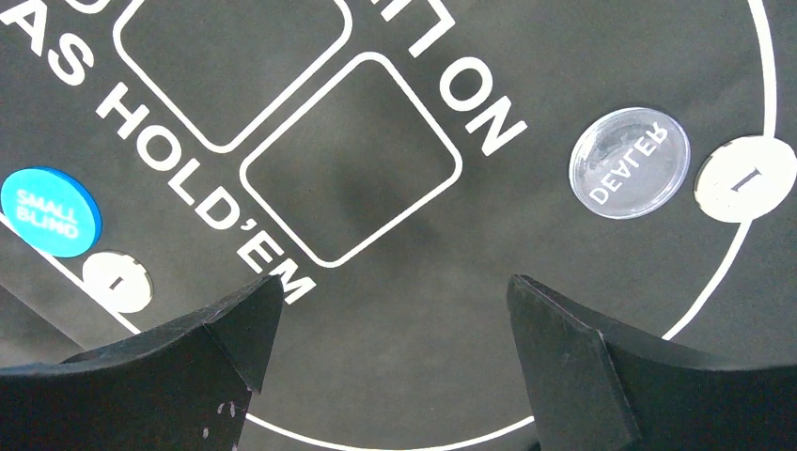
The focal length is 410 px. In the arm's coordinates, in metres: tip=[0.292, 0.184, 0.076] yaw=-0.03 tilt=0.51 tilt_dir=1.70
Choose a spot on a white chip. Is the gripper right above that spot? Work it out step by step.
White chip: at (748, 171)
Going straight down, the gripper lands at: (404, 224)
Offset right in the picture ≈ 0.154 m
Offset up in the picture ≈ 0.031 m
Picture right, in the arm's axes = (cos(yaw), sin(yaw)) = (cos(-0.03), sin(-0.03)) = (1.000, -0.030)
Picture up, in the arm's axes = (-sin(yaw), cos(yaw)) = (0.030, 1.000)
Move = offset right * picture right + offset up * picture up = 0.154 * (1.000, -0.030) + 0.031 * (0.030, 1.000) = (0.155, 0.026) m
New position = tip + move = (0.292, 0.184) + (0.155, 0.026) = (0.447, 0.210) m
Length of the move = sqrt(0.155^2 + 0.026^2) = 0.157 m
Lined up (within 0.02 m)? 0.157 >= 0.02, so no
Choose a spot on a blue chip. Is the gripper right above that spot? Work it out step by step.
Blue chip: at (51, 210)
Going straight down, the gripper lands at: (404, 224)
Offset right in the picture ≈ -0.186 m
Offset up in the picture ≈ 0.005 m
Picture right, in the arm's axes = (cos(yaw), sin(yaw)) = (cos(-0.03), sin(-0.03)) = (1.000, -0.030)
Picture up, in the arm's axes = (-sin(yaw), cos(yaw)) = (0.030, 1.000)
Move = offset right * picture right + offset up * picture up = -0.186 * (1.000, -0.030) + 0.005 * (0.030, 1.000) = (-0.186, 0.011) m
New position = tip + move = (0.292, 0.184) + (-0.186, 0.011) = (0.106, 0.195) m
Length of the move = sqrt((-0.186)^2 + 0.011^2) = 0.186 m
Lined up (within 0.02 m)? 0.186 >= 0.02, so no
